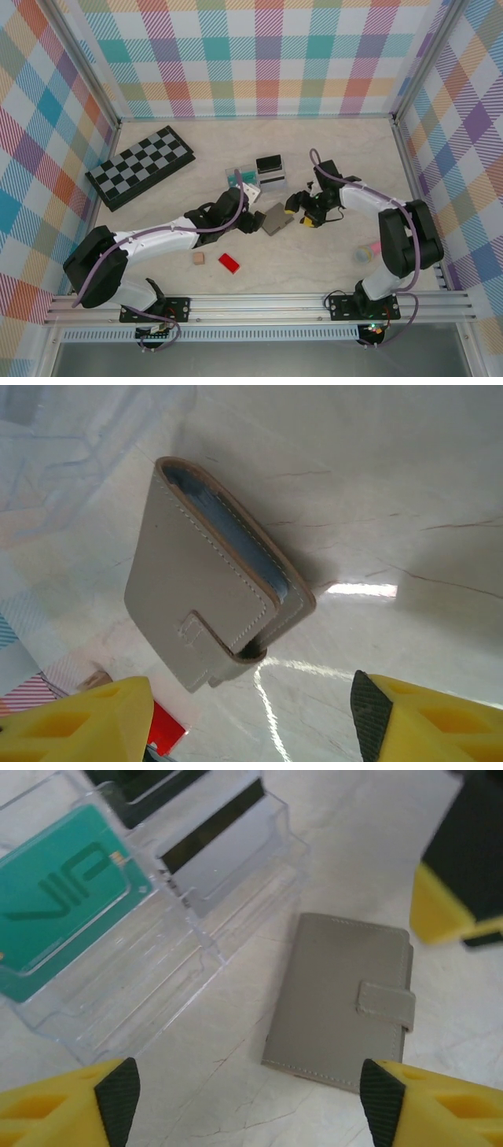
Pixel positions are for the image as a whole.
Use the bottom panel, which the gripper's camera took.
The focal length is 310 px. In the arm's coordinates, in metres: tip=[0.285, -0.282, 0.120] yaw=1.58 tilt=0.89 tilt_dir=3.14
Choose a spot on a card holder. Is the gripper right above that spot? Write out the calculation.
Card holder: pixel (342, 998)
Where the gripper would land: (247, 1089)
Gap right in the picture ≈ 0.058 m
Gap up in the picture ≈ 0.049 m
Picture right, in the arm's axes = (cos(yaw), sin(yaw)) = (cos(1.58), sin(1.58)) = (-0.009, 1.000)
Picture up, in the arm's axes = (-sin(yaw), cos(yaw)) = (-1.000, -0.009)
Move = gap right * picture right + gap up * picture up = 0.058 * (-0.009, 1.000) + 0.049 * (-1.000, -0.009) = (-0.050, 0.058) m
Goal = tip + move = (0.285, -0.282) + (-0.050, 0.058) = (0.235, -0.224) m
Distance to move = sqrt((-0.050)^2 + 0.058^2) = 0.077 m
Lined up (within 0.02 m)? 0.077 >= 0.02, so no
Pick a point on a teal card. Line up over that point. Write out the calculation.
Teal card: pixel (64, 887)
Where the gripper would land: (247, 1089)
Gap right in the picture ≈ -0.090 m
Gap up in the picture ≈ 0.090 m
Picture right, in the arm's axes = (cos(yaw), sin(yaw)) = (cos(1.58), sin(1.58)) = (-0.009, 1.000)
Picture up, in the arm's axes = (-sin(yaw), cos(yaw)) = (-1.000, -0.009)
Move = gap right * picture right + gap up * picture up = -0.090 * (-0.009, 1.000) + 0.090 * (-1.000, -0.009) = (-0.089, -0.091) m
Goal = tip + move = (0.285, -0.282) + (-0.089, -0.091) = (0.196, -0.373) m
Distance to move = sqrt((-0.089)^2 + (-0.091)^2) = 0.127 m
Lined up to begin with (within 0.02 m)? 0.127 >= 0.02, so no
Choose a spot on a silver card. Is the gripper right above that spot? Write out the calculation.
Silver card: pixel (225, 844)
Where the gripper would land: (247, 1089)
Gap right in the picture ≈ -0.013 m
Gap up in the picture ≈ 0.139 m
Picture right, in the arm's axes = (cos(yaw), sin(yaw)) = (cos(1.58), sin(1.58)) = (-0.009, 1.000)
Picture up, in the arm's axes = (-sin(yaw), cos(yaw)) = (-1.000, -0.009)
Move = gap right * picture right + gap up * picture up = -0.013 * (-0.009, 1.000) + 0.139 * (-1.000, -0.009) = (-0.139, -0.014) m
Goal = tip + move = (0.285, -0.282) + (-0.139, -0.014) = (0.146, -0.296) m
Distance to move = sqrt((-0.139)^2 + (-0.014)^2) = 0.140 m
Lined up (within 0.02 m)? 0.140 >= 0.02, so no
